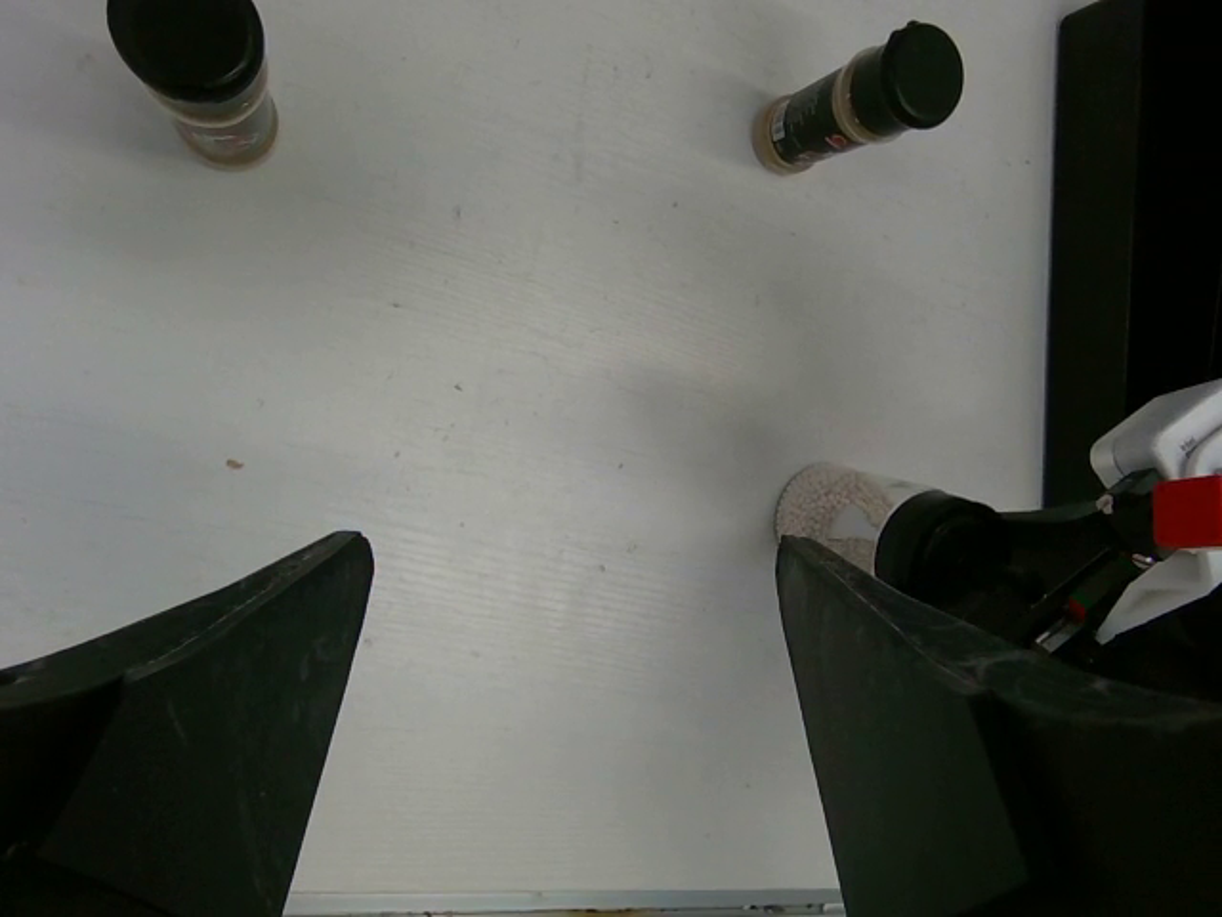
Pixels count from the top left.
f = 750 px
the small bottle @ 902,86 span across	36 millimeters.
the small bottle @ 902,86 span	106 millimeters.
distance camera to the small bottle @ 902,86	302 millimeters.
